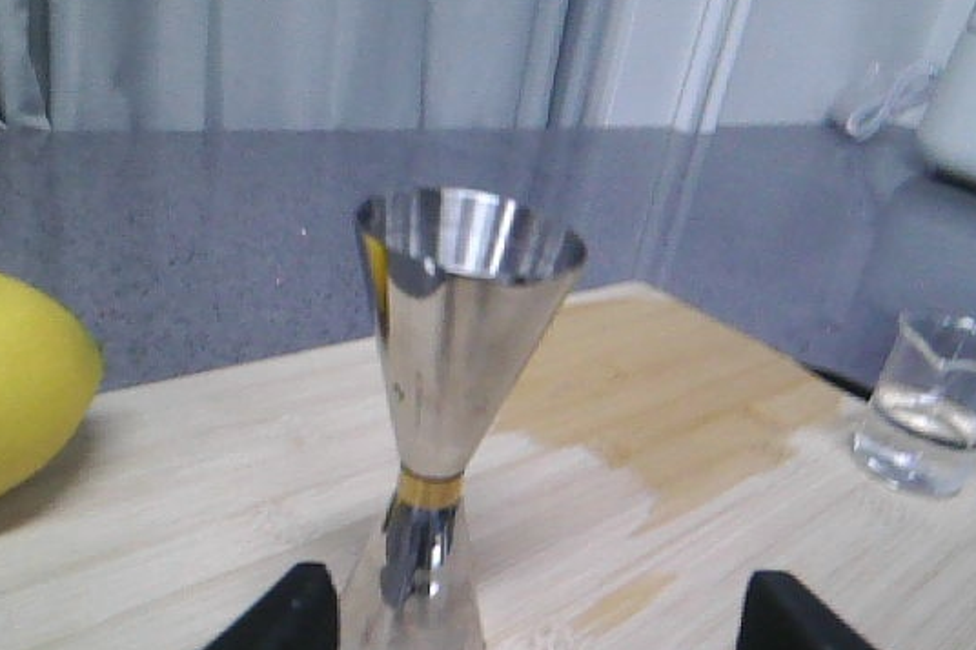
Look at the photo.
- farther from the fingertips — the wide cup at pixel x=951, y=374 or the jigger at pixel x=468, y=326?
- The wide cup
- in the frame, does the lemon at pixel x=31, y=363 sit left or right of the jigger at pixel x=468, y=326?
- Left
